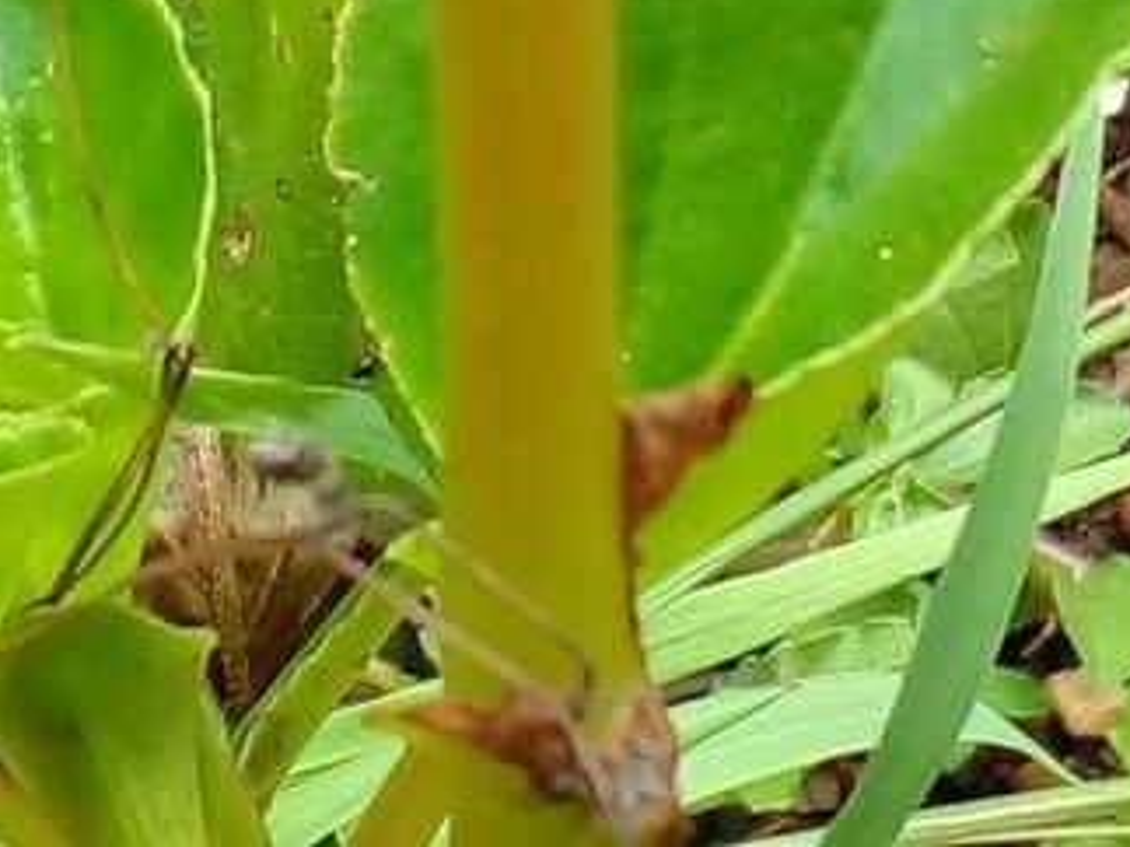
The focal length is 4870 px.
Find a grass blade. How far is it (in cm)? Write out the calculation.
Location: (991, 523)
Edges: (886, 845), (1096, 110)
Span in the image = √((1096 − 886)² + (845 − 110)²) = 764 px
Actual span ≈ 6.3 cm
Distance from the camera = focal length × actual span ÷ span in the image = 4870 × 6.3 ÷ 764 = 40.2 cm
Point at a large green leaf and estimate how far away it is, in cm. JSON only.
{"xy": [795, 5], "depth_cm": 37.8}
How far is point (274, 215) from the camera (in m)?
0.426
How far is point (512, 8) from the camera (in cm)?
29.4
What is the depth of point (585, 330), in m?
0.311
